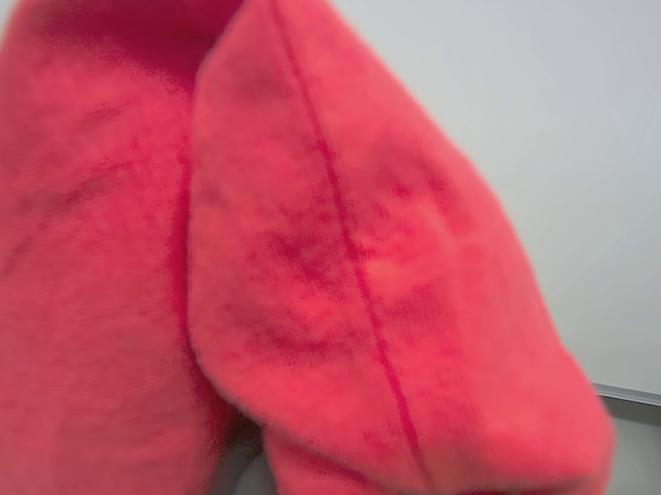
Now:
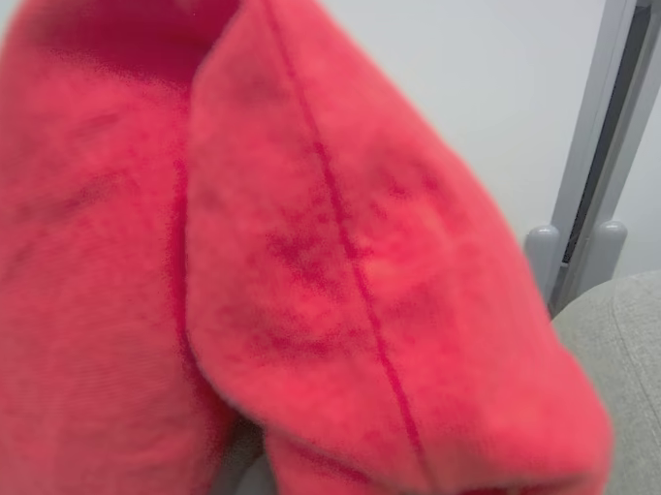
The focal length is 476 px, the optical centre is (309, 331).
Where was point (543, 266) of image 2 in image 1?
out of view
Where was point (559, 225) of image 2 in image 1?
out of view
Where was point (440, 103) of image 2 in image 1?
out of view
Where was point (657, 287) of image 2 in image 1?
out of view
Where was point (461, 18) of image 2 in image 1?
out of view
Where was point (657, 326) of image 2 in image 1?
out of view
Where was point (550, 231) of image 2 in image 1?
out of view
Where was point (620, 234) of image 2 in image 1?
out of view
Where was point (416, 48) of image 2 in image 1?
out of view
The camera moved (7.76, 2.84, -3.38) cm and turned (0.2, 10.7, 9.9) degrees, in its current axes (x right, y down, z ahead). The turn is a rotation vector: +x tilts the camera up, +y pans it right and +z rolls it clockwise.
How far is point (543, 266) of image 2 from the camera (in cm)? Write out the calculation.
Same point in image 1: out of view, so can't triangulate
Depth ~ 62.6 cm
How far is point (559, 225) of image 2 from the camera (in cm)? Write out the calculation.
Same point in image 1: out of view, so can't triangulate
Depth ~ 58.8 cm
